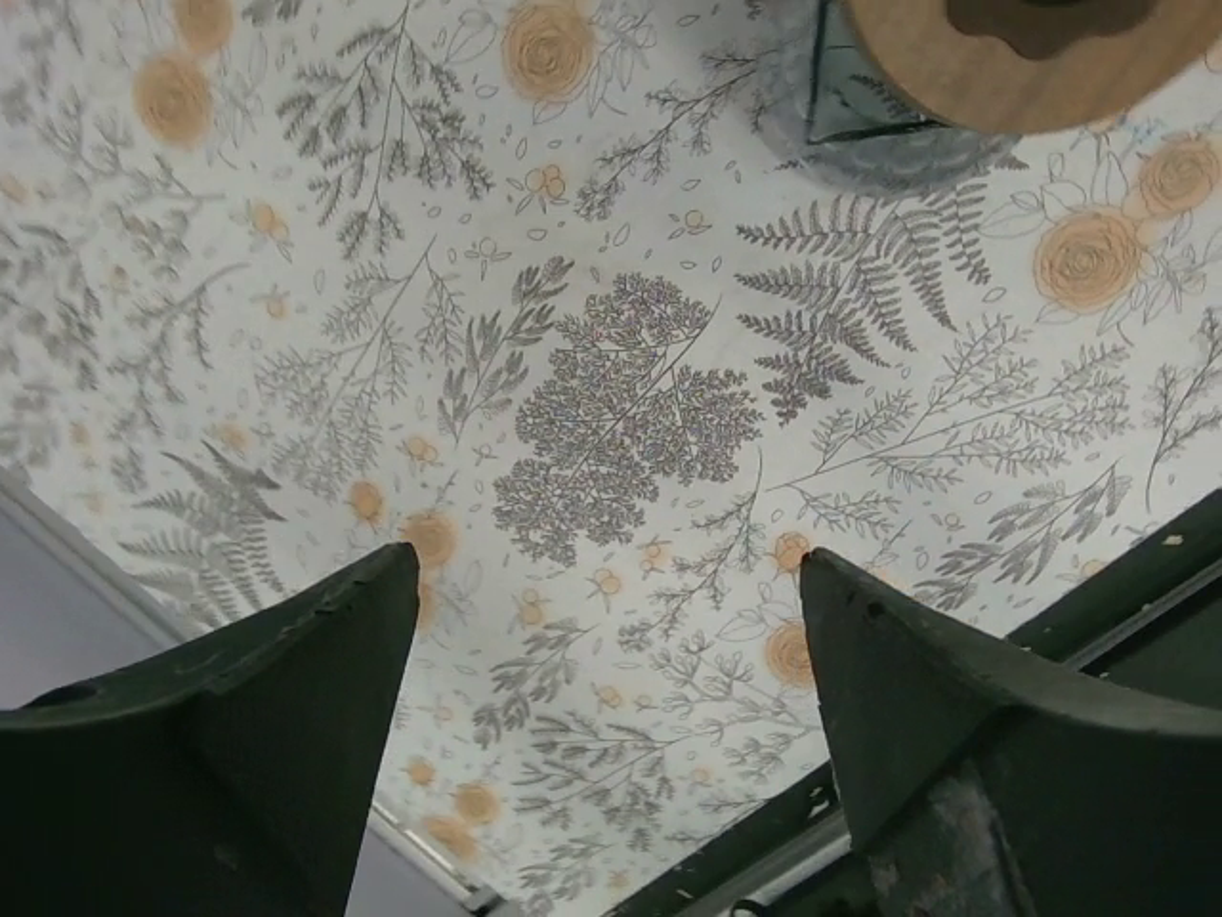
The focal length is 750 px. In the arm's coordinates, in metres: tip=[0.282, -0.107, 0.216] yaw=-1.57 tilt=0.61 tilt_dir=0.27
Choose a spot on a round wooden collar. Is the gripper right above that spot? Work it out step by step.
Round wooden collar: pixel (1096, 56)
Where the gripper would land: (690, 386)
Error right in the image ≈ 0.100 m
Error up in the image ≈ 0.105 m
Image right, in the arm's axes = (cos(yaw), sin(yaw)) = (cos(-1.57), sin(-1.57)) = (0.001, -1.000)
Image up, in the arm's axes = (-sin(yaw), cos(yaw)) = (1.000, 0.001)
Move = error right × image right + error up × image up = 0.100 × (0.001, -1.000) + 0.105 × (1.000, 0.001) = (0.105, -0.100) m
New position = tip + move = (0.282, -0.107) + (0.105, -0.100) = (0.387, -0.207) m
Length of the move = √(0.105² + (-0.100)²) = 0.145 m
Lined up (within 0.02 m)? 0.145 ≥ 0.02, so no
